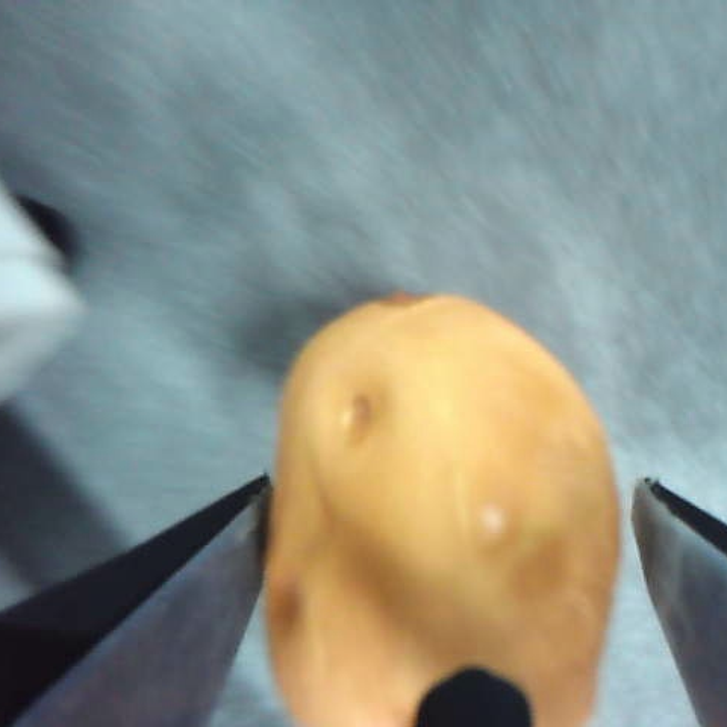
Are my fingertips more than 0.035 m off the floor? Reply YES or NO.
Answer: NO.
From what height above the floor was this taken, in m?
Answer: Approximately 0.151 m.
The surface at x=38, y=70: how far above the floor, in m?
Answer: Approximately 0.000 m.
